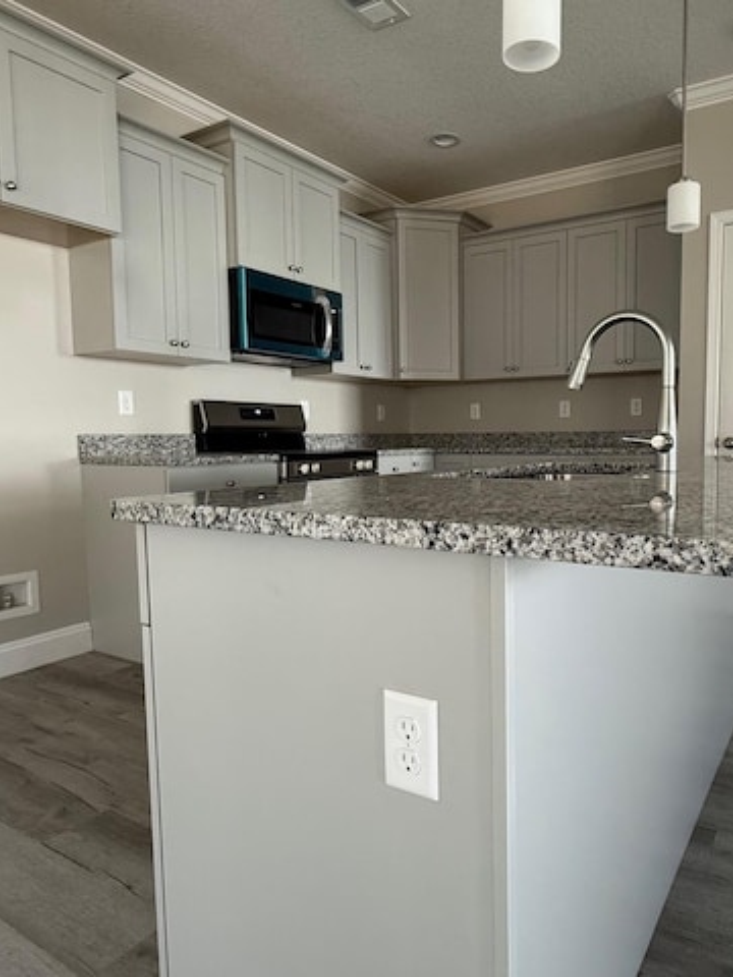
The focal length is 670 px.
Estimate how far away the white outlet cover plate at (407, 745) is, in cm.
77.4
